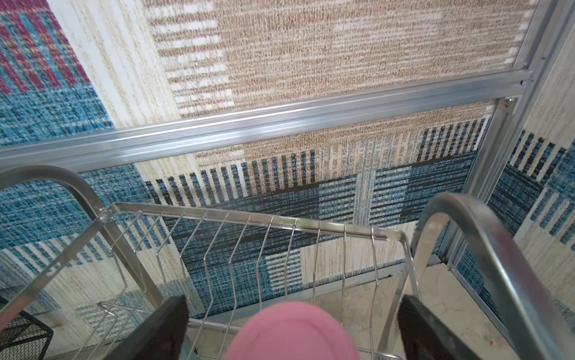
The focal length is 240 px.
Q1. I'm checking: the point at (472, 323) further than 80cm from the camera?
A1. no

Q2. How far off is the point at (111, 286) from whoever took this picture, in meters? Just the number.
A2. 0.436

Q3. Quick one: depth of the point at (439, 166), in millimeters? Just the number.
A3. 445

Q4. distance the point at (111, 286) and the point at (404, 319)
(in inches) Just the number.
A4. 19.9

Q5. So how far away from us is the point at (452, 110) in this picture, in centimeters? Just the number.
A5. 38.0

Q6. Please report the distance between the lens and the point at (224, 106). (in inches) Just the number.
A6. 12.0

